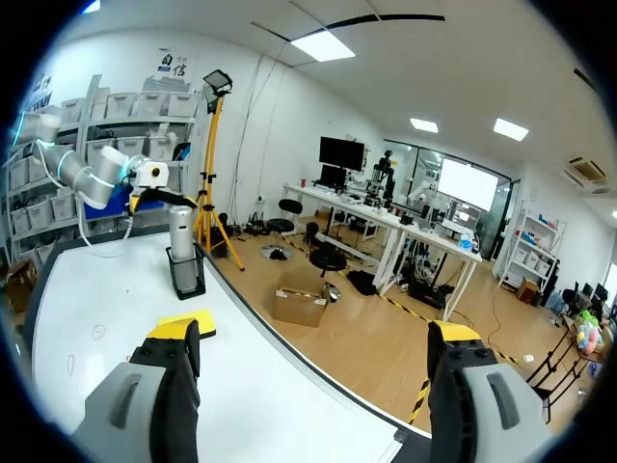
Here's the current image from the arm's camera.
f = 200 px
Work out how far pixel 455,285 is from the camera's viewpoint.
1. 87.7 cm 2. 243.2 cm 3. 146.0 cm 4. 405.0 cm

2

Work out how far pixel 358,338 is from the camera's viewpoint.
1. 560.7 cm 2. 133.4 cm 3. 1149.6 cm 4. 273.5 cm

2

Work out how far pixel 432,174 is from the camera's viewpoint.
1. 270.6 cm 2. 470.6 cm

2

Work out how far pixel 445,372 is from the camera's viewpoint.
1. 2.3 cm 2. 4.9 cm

2

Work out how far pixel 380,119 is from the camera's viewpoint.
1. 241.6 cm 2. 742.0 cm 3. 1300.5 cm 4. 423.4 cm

4

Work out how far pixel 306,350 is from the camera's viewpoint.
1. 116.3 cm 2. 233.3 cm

1

